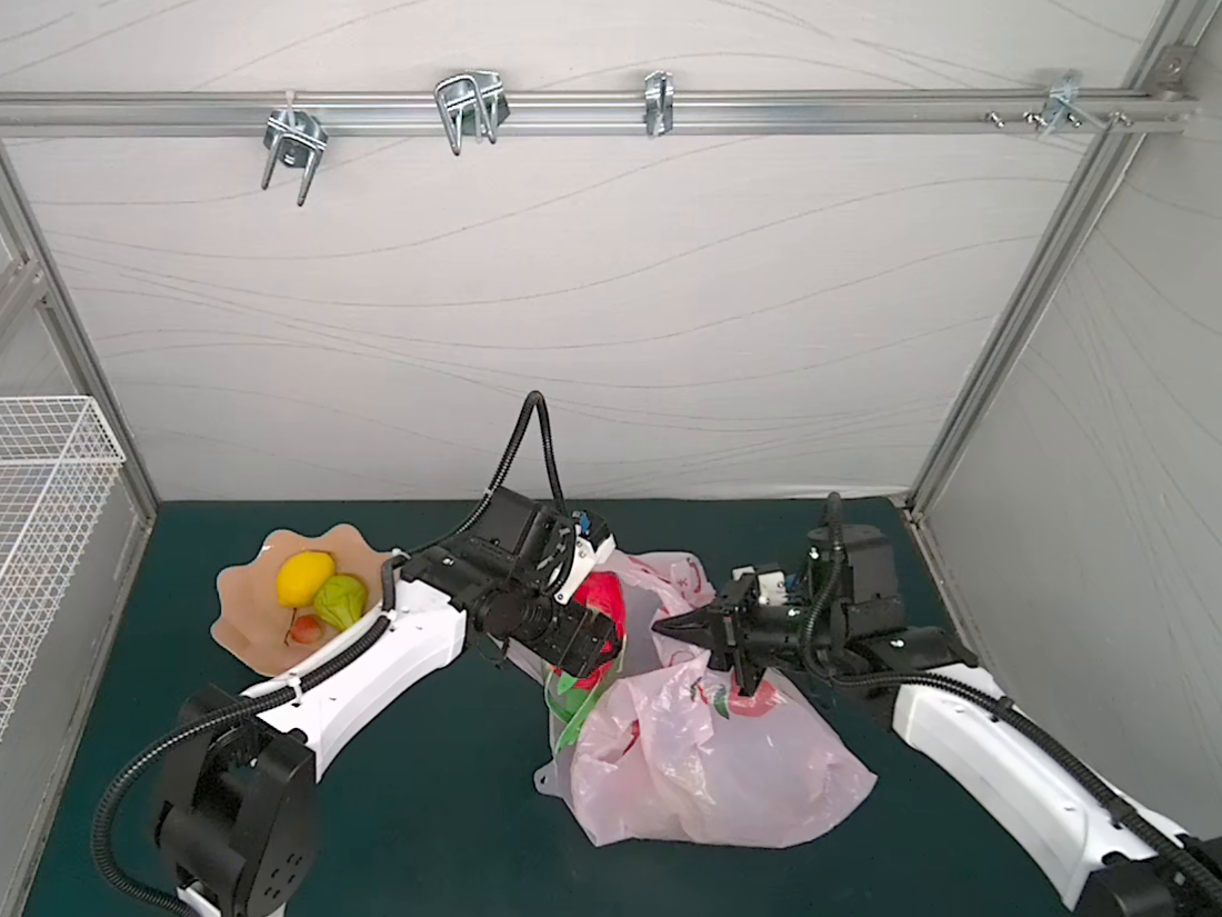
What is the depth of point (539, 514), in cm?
71.2
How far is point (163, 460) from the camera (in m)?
1.21
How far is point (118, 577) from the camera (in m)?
1.20
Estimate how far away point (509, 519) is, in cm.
71.1
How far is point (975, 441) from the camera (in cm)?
115.8
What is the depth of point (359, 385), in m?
1.10
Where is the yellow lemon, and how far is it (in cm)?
(297, 581), 108.4 cm
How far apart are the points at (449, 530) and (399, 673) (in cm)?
18.4
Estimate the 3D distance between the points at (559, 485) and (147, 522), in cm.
76.6
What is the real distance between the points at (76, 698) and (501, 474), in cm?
72.1
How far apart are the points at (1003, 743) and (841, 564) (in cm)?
18.0
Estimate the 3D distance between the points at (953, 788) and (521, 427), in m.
0.44
